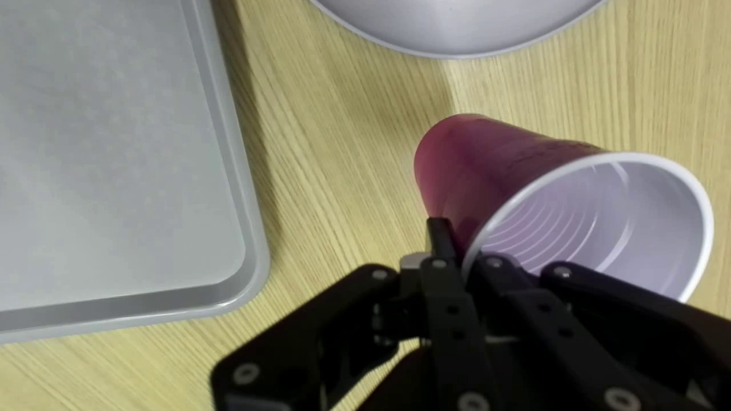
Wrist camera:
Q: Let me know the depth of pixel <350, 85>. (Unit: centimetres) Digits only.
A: 26.9
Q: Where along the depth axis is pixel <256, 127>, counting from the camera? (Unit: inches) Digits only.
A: 10.9
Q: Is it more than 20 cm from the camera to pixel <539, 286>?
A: No
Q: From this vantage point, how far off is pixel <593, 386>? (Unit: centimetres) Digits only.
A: 7.2
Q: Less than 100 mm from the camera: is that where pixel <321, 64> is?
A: No
